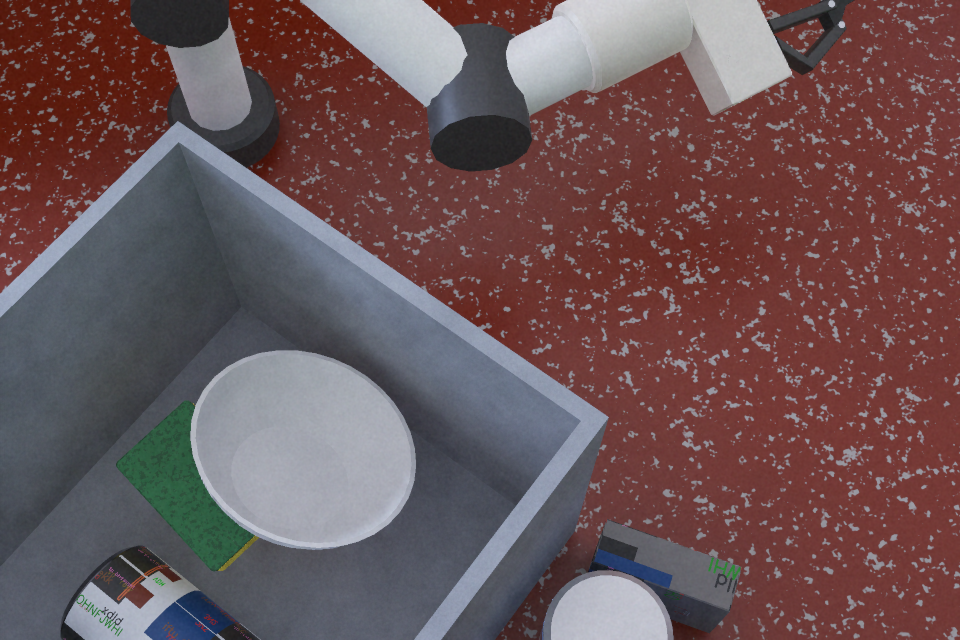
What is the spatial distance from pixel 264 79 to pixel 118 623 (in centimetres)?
42.8

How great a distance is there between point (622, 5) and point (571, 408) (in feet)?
0.884

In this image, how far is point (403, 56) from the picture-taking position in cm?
73.9

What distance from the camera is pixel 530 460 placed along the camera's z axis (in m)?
0.740

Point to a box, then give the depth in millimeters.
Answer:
(670, 574), 753 millimeters

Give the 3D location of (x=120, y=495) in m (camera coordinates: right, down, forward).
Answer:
(-0.244, 0.119, 0.839)

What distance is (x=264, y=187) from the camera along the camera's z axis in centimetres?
69.1

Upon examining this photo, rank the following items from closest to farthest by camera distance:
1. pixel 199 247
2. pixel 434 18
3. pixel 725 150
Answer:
pixel 434 18 → pixel 199 247 → pixel 725 150

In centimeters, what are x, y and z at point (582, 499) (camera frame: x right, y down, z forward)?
(6.3, 11.0, 75.8)

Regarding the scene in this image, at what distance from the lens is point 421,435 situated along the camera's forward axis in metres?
0.855

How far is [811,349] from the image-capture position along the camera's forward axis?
89.3 cm

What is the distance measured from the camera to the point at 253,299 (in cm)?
86.3

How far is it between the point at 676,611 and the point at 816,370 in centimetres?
21.4

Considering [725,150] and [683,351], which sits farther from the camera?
[725,150]

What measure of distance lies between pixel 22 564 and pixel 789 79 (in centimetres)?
68.0

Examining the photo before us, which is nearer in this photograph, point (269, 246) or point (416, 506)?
point (269, 246)

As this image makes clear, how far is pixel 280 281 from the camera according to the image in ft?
2.581

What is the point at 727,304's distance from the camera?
90.8cm
